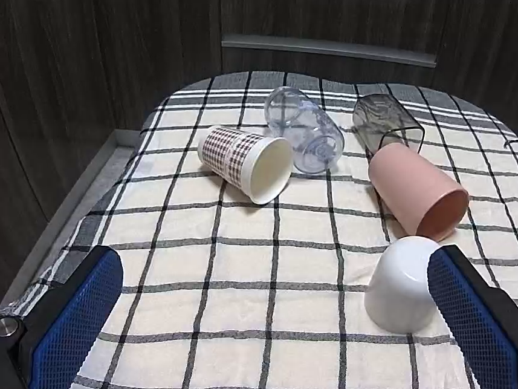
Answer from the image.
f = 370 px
Please tell me how long the paper cup seen at column 246, row 161 is.
Answer: approximately 0.108 meters
will need to grip the paper cup seen at column 246, row 161, how wide is it
Answer: approximately 0.063 meters
Let me know the depth of the paper cup seen at column 246, row 161.
Answer: approximately 0.371 meters
